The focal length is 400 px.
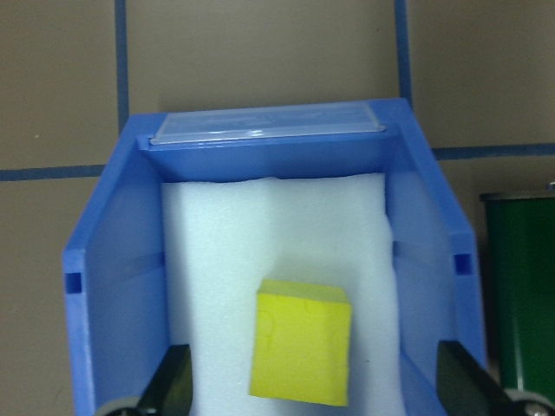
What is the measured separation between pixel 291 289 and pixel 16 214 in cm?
25.4

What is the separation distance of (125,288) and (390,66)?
10.40 inches

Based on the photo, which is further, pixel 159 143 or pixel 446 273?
pixel 159 143

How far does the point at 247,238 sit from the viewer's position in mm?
304

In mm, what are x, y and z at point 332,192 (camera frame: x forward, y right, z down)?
(302, 39, -12)

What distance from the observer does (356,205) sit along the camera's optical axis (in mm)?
301

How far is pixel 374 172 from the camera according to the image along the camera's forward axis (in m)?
0.30

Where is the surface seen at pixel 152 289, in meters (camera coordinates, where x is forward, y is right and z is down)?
(0.282, -0.091, 0.057)

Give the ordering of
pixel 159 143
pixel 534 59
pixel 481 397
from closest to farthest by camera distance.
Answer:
pixel 481 397, pixel 159 143, pixel 534 59

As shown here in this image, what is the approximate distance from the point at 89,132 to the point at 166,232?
0.12 meters

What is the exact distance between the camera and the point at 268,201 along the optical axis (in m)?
0.30

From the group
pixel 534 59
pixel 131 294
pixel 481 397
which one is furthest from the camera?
pixel 534 59

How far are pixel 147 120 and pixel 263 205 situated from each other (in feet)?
0.34

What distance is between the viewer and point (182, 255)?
30.6cm

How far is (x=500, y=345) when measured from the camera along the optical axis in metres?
0.27

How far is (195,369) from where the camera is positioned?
302 mm

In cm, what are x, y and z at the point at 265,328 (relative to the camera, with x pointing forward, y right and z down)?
(24.1, -0.9, 7.2)

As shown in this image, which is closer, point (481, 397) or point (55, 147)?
point (481, 397)

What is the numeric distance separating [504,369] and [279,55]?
11.31 inches

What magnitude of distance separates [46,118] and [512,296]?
38.6 centimetres

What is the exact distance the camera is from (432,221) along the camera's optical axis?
0.21m

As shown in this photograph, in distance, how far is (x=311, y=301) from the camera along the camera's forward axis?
240 mm
